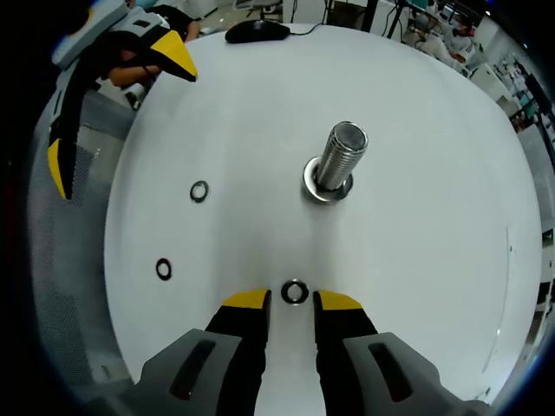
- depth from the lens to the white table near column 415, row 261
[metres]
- 0.122 meters
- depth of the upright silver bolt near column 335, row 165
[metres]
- 0.092 meters
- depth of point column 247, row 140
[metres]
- 0.150 meters
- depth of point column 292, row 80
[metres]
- 0.169 meters
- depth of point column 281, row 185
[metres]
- 0.140 meters
